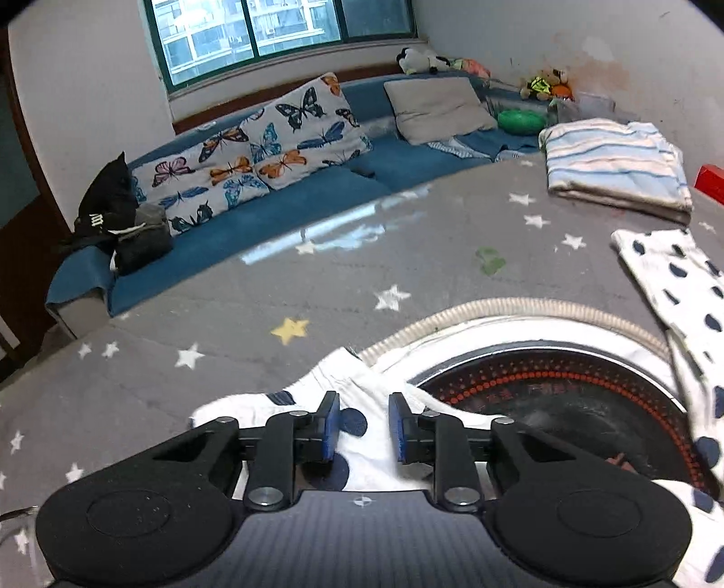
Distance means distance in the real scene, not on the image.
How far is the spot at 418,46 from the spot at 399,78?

approx. 0.98 meters

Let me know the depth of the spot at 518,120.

approx. 1.45 meters

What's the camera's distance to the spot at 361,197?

approx. 1.16 meters

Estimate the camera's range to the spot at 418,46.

approx. 2.06 meters

